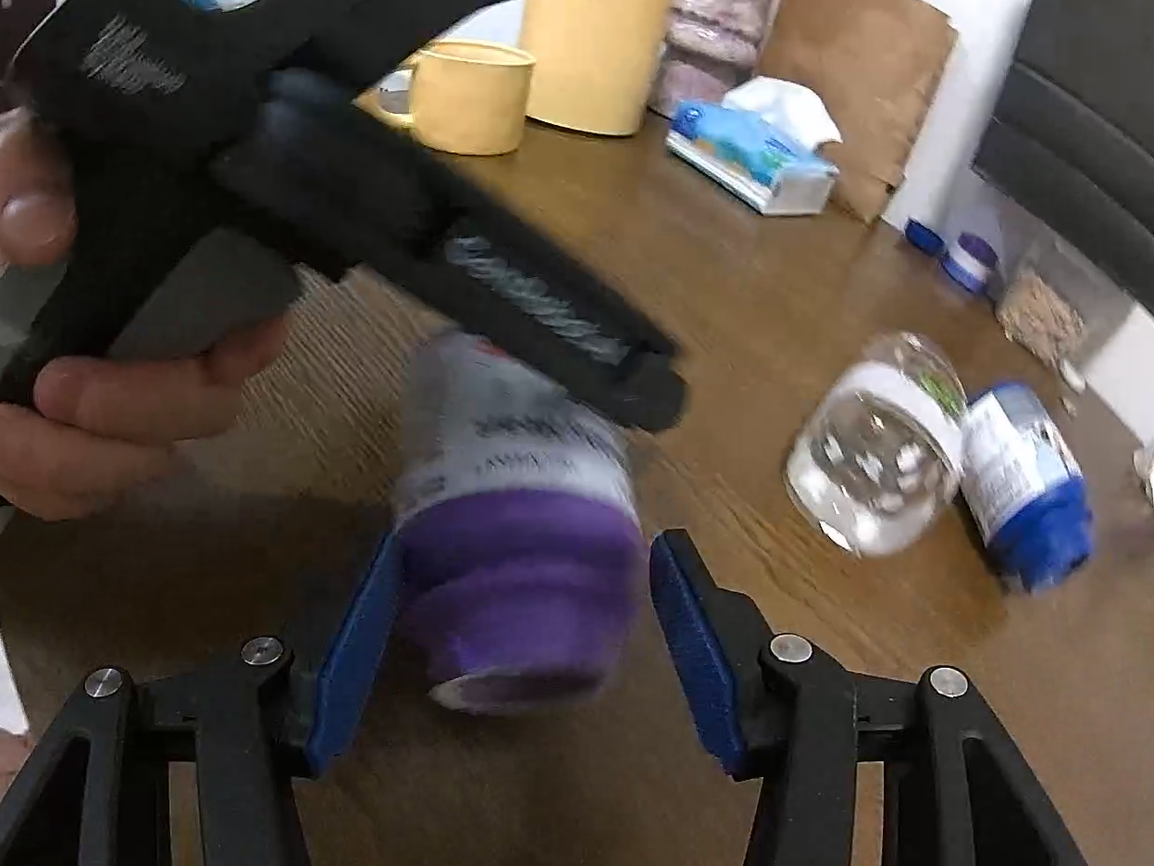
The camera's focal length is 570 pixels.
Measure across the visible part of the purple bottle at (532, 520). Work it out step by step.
True size ≈ 5.0 cm
Edges: (398, 526), (636, 516)
Size in the image = √((636 − 398)² + (526 − 516)²) = 238 px
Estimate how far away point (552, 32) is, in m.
0.430
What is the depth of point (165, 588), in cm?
13.7
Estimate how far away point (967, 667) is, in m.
0.158
